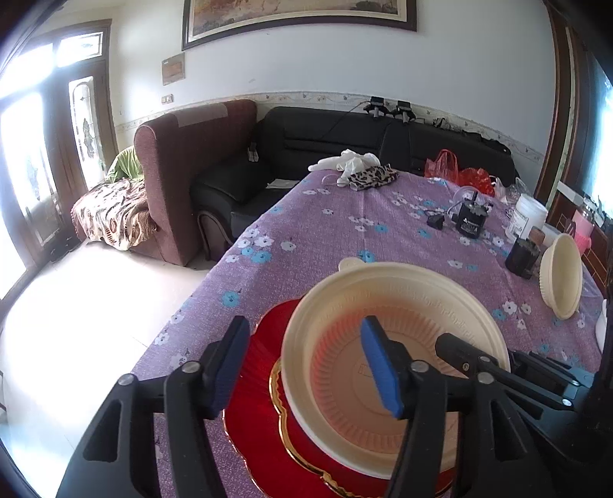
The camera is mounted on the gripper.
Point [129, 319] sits 103.7 centimetres from the camera.
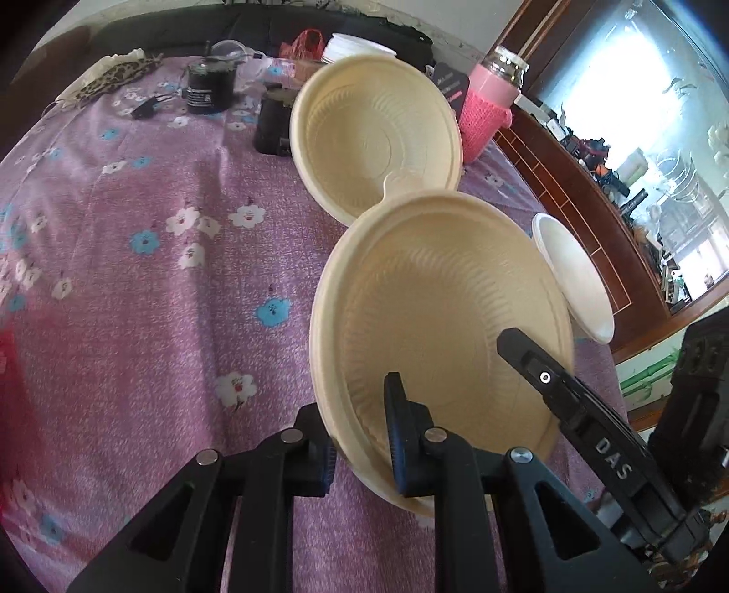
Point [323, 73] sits 13.4 centimetres from the camera.
